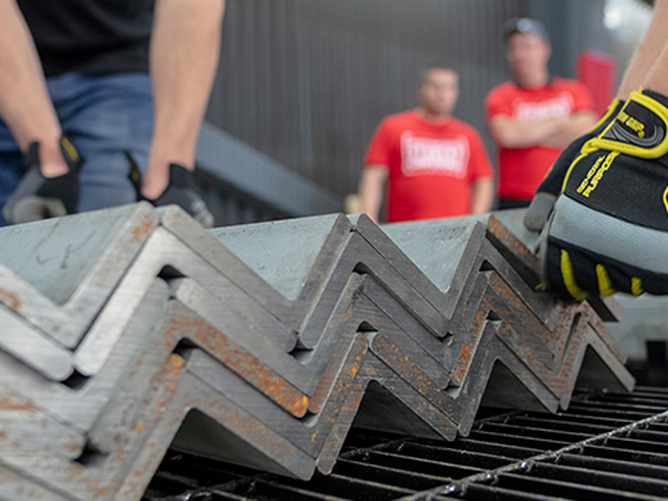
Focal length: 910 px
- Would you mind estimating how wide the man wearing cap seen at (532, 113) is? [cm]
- Close to 43.8 centimetres.
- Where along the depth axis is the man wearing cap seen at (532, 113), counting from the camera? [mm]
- Looks like 3595 millimetres.
